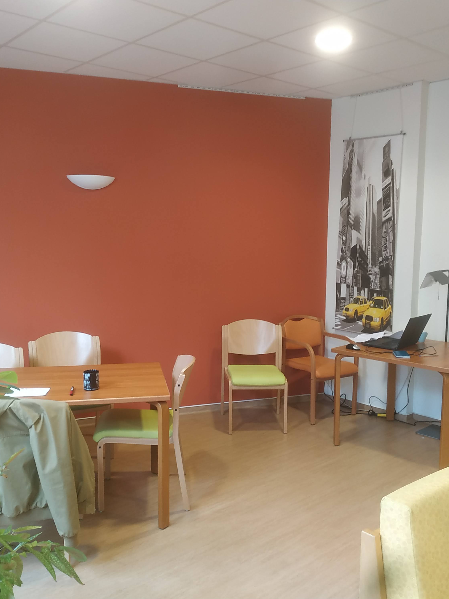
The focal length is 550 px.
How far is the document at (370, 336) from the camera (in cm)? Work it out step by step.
Endpoints: (352, 340), (385, 331)
Real size ≈ 27.9 cm
Size in the image = √((385 − 352)² + (340 − 331)²) = 34 px
Distance = focal length × real size / size in the image = 550 × 27.9 / 34 = 451.3 cm
